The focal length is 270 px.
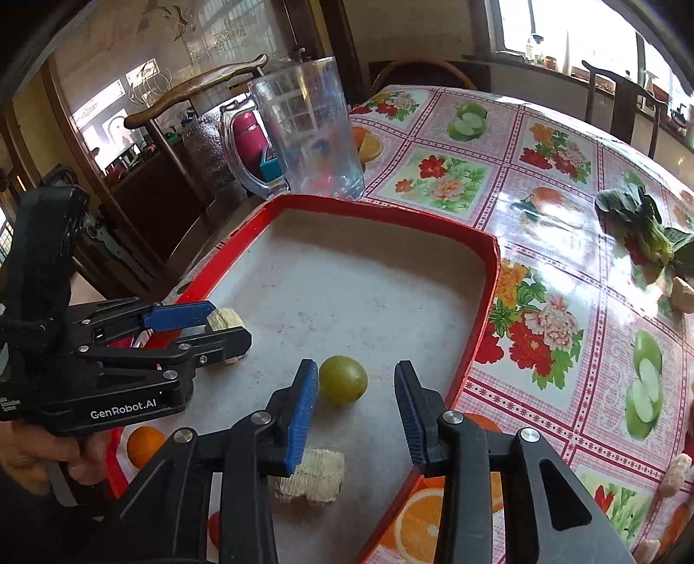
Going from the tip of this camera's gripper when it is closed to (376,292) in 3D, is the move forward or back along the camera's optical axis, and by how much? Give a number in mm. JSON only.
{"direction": "forward", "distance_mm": 56}

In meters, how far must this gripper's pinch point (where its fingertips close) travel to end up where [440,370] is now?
0.051

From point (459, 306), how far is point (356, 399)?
8.8 centimetres

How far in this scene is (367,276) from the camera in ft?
0.639

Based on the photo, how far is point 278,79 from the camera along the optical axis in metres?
0.153

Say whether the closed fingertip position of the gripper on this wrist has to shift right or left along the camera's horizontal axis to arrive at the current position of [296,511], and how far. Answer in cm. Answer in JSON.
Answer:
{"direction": "left", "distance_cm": 3.3}

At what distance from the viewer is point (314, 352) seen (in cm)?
16.9

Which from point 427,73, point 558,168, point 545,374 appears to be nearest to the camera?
point 545,374

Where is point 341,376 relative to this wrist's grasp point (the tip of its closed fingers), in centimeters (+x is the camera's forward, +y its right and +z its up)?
(0.4, -0.7, -0.4)

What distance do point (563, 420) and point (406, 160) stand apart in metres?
0.300

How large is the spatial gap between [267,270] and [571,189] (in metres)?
0.327

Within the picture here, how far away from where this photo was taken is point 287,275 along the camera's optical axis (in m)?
0.213

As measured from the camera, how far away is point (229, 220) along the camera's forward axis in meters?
0.310

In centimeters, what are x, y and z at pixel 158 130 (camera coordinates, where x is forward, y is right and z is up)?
(40.1, -45.2, 38.8)

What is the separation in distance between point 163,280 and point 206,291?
0.615ft

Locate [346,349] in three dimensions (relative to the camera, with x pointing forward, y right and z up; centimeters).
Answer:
(16.6, -0.5, -3.2)

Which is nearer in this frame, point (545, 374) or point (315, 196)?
point (545, 374)

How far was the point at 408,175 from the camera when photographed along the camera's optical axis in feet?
0.890

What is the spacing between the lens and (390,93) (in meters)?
0.326

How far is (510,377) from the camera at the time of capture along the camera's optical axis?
0.437 ft

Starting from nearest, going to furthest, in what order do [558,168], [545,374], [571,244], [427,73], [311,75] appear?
[545,374] → [311,75] → [571,244] → [558,168] → [427,73]

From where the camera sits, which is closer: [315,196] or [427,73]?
[315,196]

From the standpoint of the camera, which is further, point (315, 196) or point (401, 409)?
point (315, 196)

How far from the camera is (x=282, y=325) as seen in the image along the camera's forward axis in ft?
0.612

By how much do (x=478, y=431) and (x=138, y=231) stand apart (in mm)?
1257

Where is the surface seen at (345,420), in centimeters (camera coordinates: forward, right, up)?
(14.0, -0.5, -6.9)
